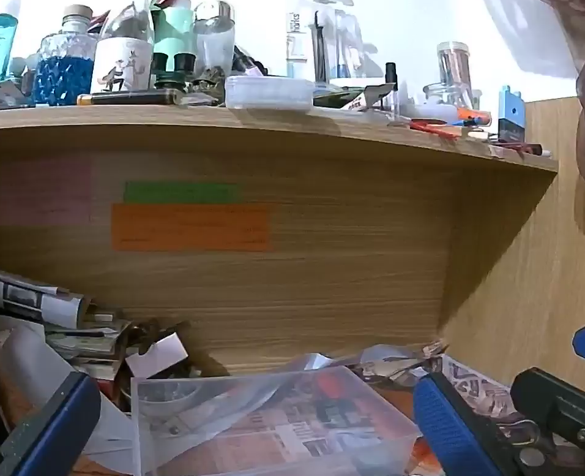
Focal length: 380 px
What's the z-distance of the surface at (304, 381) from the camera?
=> Looks like 43.4 cm.
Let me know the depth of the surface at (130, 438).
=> Around 34.1 cm.
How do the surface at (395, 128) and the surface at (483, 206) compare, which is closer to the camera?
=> the surface at (395, 128)
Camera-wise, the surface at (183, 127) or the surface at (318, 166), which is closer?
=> I'd say the surface at (183, 127).
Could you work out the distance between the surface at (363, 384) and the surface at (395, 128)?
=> It's about 27.2 cm.
